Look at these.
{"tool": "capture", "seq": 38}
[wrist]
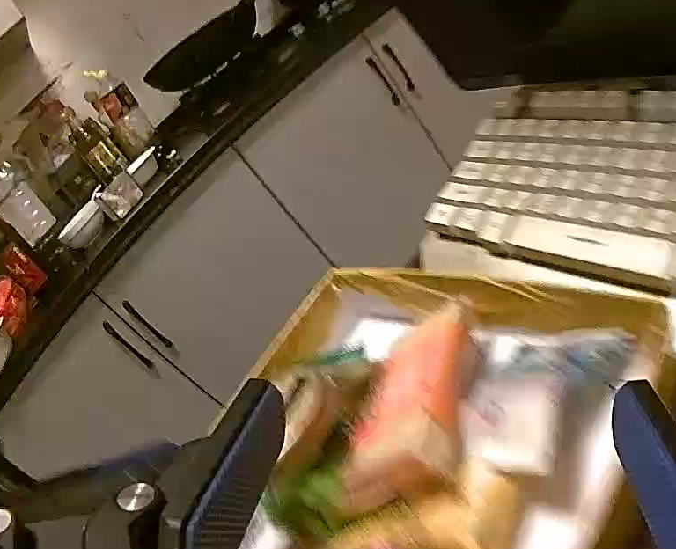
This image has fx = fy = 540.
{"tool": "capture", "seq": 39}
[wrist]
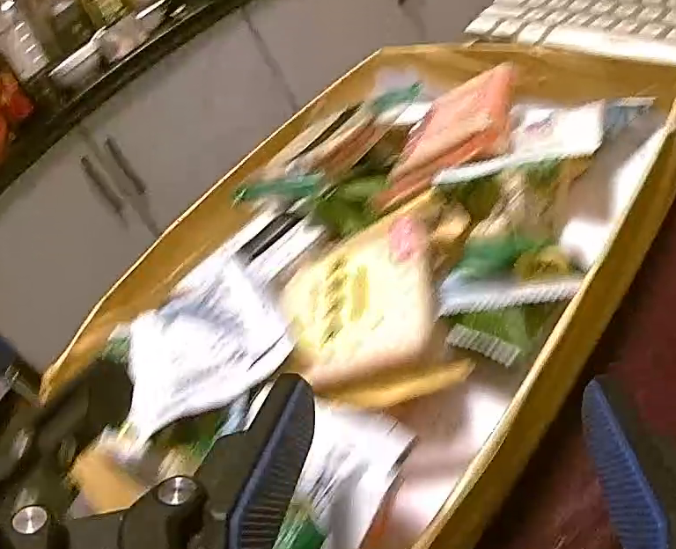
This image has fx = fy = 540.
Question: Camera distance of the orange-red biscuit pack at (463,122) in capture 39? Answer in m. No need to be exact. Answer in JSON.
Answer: {"result_m": 0.24}

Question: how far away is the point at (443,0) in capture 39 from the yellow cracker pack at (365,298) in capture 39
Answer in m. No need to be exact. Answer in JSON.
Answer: {"result_m": 1.20}

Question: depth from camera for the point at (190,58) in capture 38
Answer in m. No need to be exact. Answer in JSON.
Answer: {"result_m": 1.10}

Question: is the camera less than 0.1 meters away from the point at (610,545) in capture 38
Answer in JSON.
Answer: {"result": false}

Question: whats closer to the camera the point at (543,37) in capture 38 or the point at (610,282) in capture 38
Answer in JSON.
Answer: {"result": "point at (610,282) in capture 38"}

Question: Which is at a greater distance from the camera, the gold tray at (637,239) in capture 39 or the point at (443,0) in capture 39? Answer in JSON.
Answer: {"result": "point at (443,0) in capture 39"}

